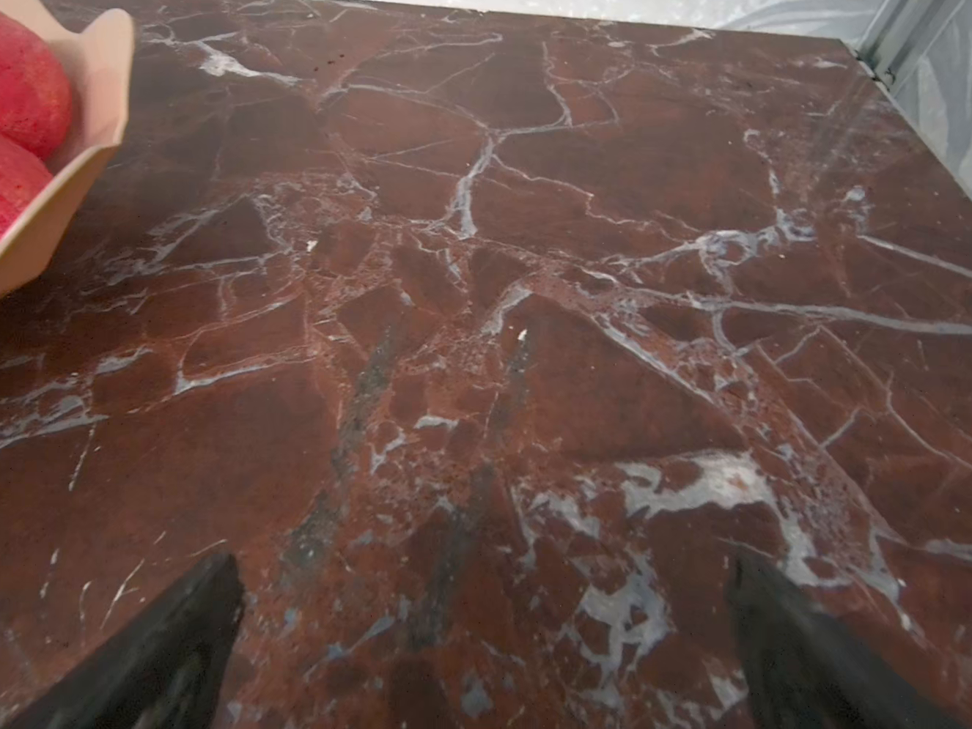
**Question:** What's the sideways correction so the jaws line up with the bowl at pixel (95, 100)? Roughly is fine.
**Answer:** left: 161 millimetres

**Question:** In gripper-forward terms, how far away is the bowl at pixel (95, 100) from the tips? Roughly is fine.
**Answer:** 152 millimetres

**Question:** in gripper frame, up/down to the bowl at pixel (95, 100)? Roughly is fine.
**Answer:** up: 63 millimetres

